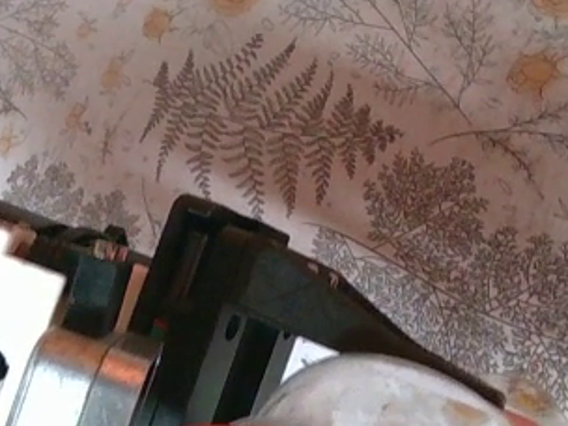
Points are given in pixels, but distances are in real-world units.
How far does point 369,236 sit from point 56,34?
257 millimetres

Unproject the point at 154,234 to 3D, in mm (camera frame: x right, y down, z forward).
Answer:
(-75, 12, 414)

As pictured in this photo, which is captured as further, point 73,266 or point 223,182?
point 223,182

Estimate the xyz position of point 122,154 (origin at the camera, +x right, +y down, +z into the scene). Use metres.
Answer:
(-0.097, -0.035, 0.434)

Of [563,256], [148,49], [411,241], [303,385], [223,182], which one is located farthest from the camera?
[148,49]

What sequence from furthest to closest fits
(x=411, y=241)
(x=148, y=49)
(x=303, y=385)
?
(x=148, y=49), (x=411, y=241), (x=303, y=385)

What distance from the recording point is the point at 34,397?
0.14 m

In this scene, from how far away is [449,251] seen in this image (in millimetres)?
337

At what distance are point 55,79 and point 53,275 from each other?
35.1 cm

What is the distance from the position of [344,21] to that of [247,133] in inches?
3.03

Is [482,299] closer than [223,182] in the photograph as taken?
Yes

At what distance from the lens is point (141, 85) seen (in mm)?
435

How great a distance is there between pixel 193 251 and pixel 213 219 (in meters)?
0.01

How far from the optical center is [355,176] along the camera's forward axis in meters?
0.36

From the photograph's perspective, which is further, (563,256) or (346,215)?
(346,215)

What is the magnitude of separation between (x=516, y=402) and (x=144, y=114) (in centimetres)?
25.7

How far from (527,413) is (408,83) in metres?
0.16

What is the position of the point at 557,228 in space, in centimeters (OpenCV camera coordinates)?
(11.8, 0.7, 31.8)

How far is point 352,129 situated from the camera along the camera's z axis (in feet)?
1.21

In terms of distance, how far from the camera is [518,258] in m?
0.32

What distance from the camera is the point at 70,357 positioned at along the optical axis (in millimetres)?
144

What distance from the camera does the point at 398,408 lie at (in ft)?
0.59

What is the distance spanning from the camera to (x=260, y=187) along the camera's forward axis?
1.271ft
